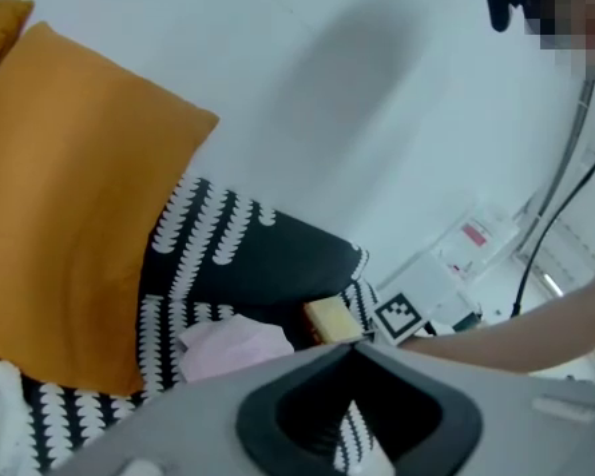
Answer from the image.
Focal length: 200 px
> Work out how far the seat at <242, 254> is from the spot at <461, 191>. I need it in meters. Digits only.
1.035
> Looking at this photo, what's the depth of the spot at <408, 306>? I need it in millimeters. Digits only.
240
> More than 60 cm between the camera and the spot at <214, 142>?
No
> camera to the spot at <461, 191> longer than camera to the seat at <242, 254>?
Yes
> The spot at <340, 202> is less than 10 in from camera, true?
No
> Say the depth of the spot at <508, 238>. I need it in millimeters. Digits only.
897
